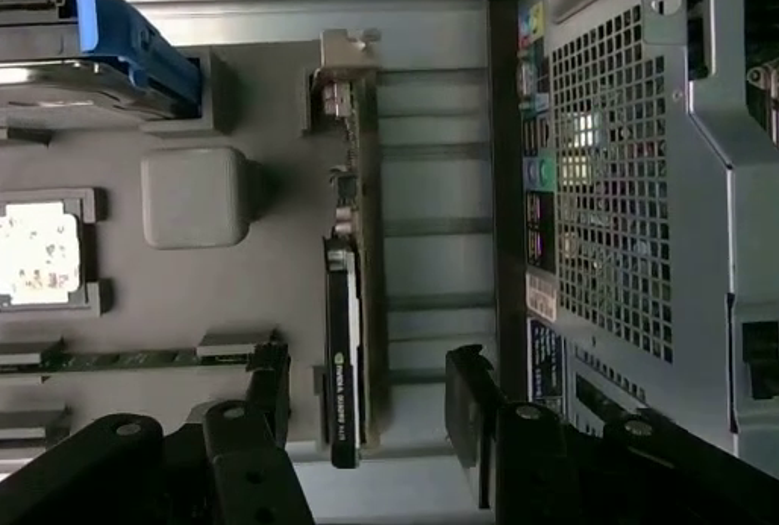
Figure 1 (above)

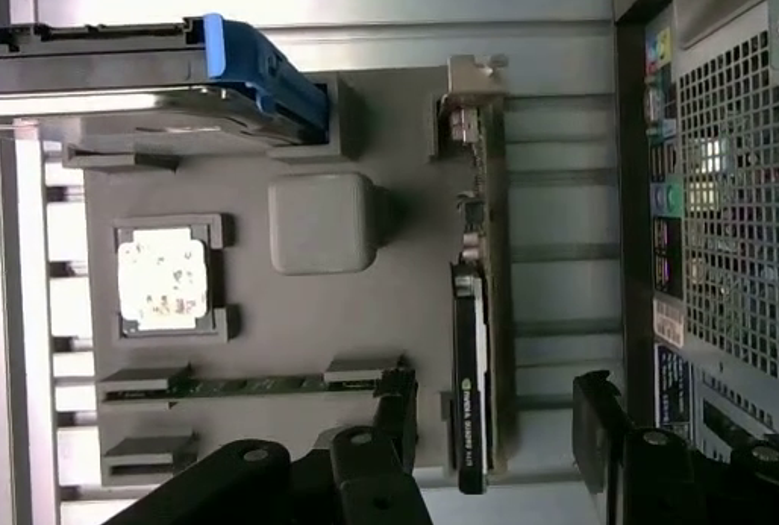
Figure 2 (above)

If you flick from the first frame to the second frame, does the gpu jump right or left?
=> Right.
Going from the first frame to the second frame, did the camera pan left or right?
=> Left.
